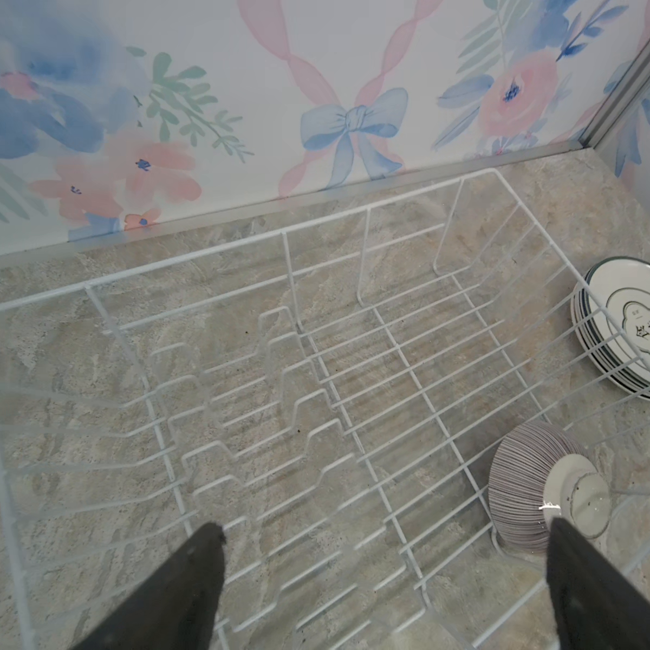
Q: which way to nudge the arm for the dish rack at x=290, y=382, left or right
A: Left, as far as I can tell.
Q: 20 centimetres forward along the gripper axis — would that still leave it short of the dish rack?
A: Yep
